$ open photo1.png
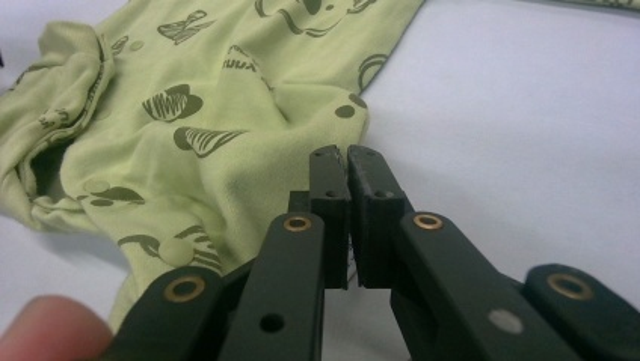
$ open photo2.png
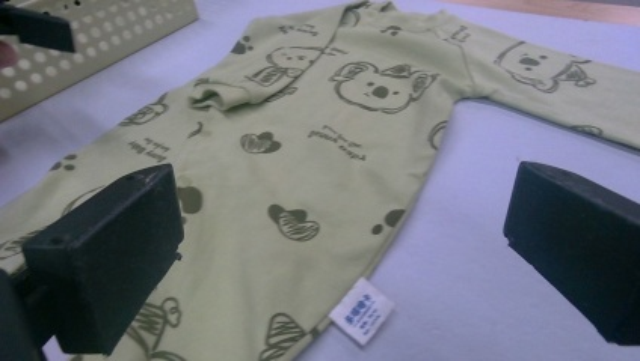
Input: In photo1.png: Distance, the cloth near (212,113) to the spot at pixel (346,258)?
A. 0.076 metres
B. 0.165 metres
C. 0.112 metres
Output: C. 0.112 metres
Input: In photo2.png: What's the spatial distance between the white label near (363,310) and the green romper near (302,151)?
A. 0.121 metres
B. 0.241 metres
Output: A. 0.121 metres
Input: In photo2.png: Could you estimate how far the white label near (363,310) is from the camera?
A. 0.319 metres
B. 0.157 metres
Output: B. 0.157 metres
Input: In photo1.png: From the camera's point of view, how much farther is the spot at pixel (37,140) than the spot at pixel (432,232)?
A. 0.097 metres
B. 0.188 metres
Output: A. 0.097 metres
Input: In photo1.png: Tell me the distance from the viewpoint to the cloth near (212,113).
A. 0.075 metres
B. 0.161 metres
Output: B. 0.161 metres
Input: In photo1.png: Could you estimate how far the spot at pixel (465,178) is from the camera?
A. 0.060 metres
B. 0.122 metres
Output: B. 0.122 metres
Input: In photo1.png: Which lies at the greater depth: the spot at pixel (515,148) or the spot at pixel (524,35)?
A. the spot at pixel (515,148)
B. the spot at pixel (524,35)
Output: B. the spot at pixel (524,35)
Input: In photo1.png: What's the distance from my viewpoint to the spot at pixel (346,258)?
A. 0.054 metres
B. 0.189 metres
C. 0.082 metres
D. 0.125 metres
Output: C. 0.082 metres
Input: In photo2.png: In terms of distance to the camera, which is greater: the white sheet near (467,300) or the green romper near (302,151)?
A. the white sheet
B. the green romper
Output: B. the green romper
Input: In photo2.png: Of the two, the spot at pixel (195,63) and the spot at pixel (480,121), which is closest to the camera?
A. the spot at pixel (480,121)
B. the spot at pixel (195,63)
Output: A. the spot at pixel (480,121)
